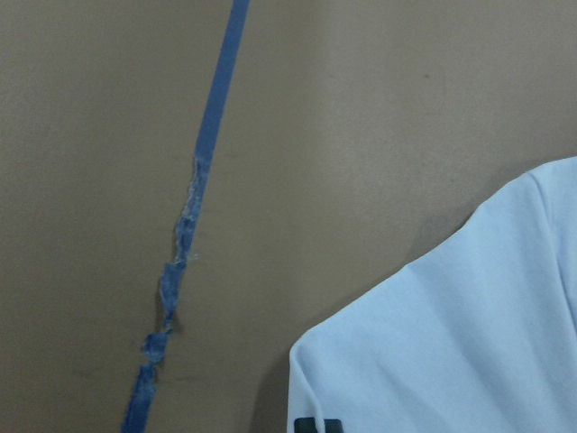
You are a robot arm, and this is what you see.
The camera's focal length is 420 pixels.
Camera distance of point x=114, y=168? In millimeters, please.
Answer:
Approx. 213 millimeters.
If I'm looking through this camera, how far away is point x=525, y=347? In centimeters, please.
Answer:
Approx. 20.1 centimeters.
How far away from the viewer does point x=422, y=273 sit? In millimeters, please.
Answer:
Approx. 208 millimeters.
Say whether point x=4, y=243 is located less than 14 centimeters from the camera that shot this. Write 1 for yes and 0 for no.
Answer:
0
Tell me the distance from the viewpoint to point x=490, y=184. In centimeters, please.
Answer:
Approx. 23.6 centimeters.
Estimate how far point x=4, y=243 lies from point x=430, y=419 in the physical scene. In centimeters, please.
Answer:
Approx. 20.8 centimeters.
